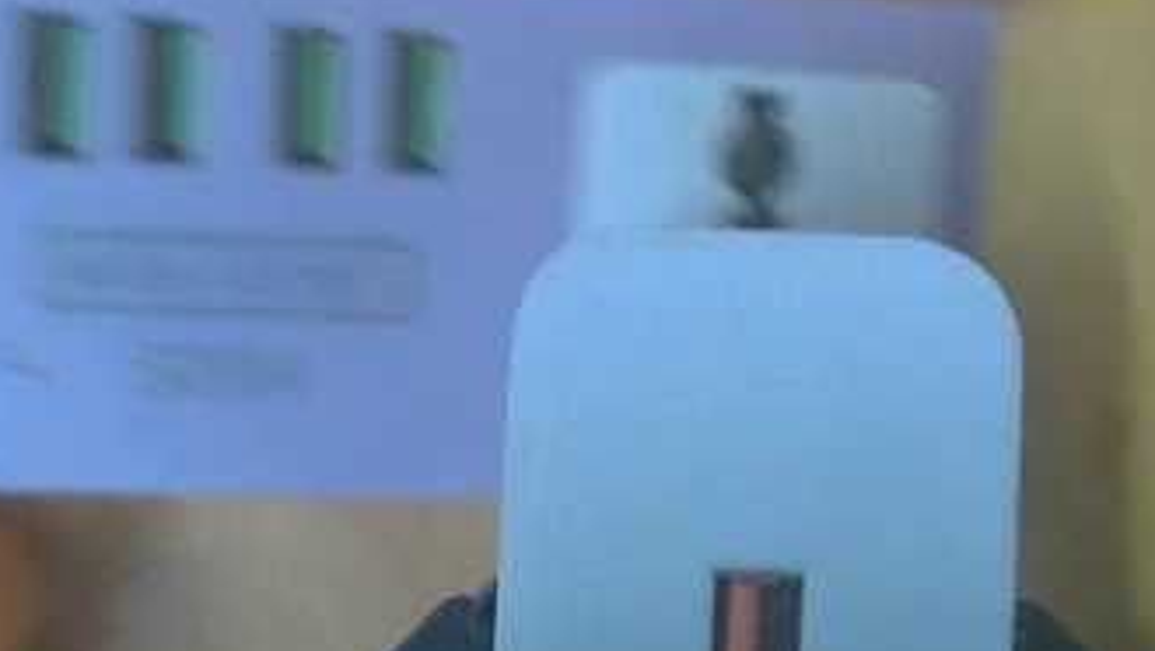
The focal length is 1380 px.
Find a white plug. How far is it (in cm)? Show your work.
Location: (757, 596)
Edges: (500, 629), (1010, 647)
Apparent size = √((1010 − 500)² + (647 − 629)²) = 510 px
True size ≈ 2.9 cm
Distance = focal length × true size / apparent size = 1380 × 2.9 / 510 = 7.8 cm
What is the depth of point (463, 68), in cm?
12.4
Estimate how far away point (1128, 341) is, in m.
0.096
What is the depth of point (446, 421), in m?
0.126
